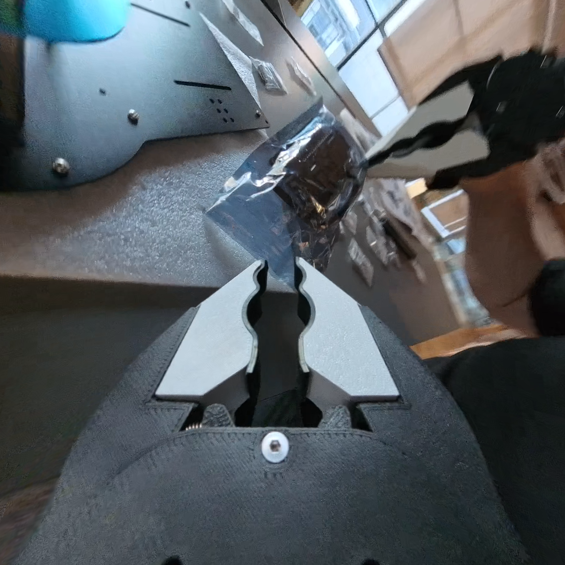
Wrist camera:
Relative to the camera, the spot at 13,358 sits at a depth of 78 mm.
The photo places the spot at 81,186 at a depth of 107 mm.
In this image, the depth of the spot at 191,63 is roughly 185 mm.
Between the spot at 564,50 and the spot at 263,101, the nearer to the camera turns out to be the spot at 263,101.
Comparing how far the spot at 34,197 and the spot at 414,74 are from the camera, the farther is the spot at 414,74.
